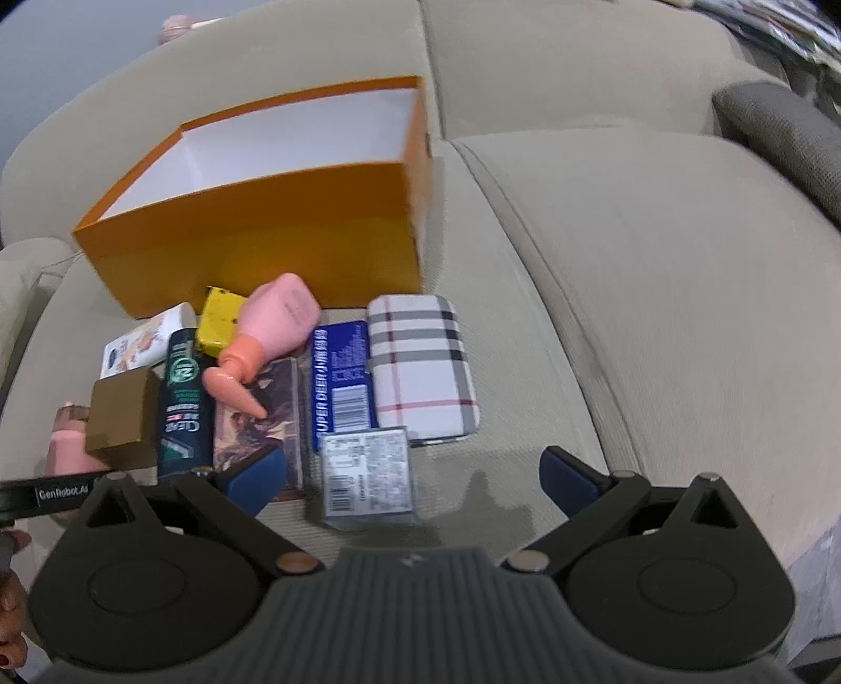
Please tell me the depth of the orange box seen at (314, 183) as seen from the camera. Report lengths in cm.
20.4 cm
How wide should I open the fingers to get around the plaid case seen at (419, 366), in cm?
5.8 cm
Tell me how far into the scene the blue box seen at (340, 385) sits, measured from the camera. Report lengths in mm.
240 mm
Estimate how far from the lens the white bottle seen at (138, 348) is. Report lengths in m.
0.266 m
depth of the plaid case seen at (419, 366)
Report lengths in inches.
9.2 in
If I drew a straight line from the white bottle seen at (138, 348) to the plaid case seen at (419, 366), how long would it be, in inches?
9.2 in
